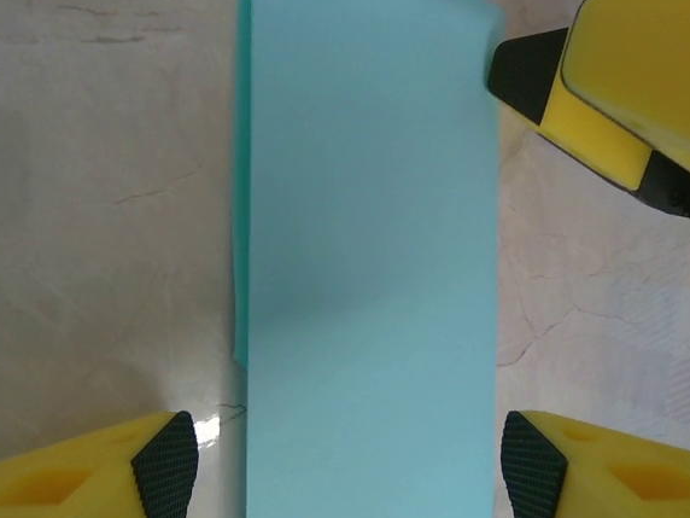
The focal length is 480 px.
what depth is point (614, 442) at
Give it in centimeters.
Roughly 7.4 centimeters.
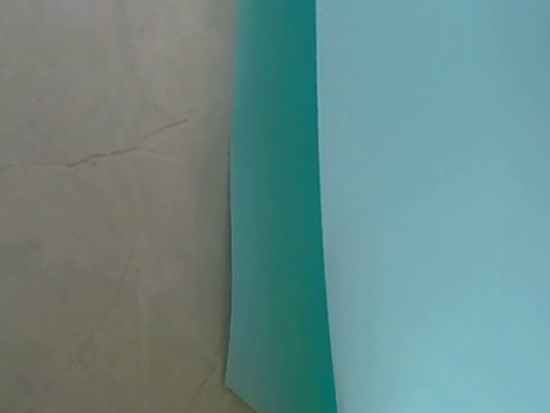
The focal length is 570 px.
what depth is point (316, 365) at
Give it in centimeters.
Roughly 9.9 centimeters.
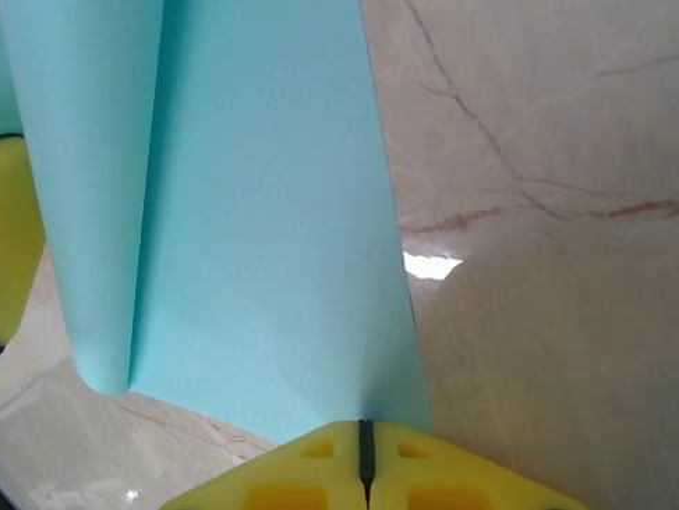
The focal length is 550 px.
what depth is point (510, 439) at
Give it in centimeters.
Roughly 7.5 centimeters.
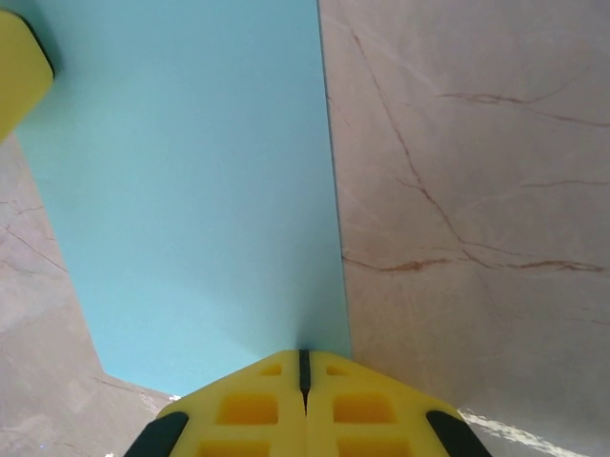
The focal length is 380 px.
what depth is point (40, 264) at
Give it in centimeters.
Roughly 13.0 centimeters.
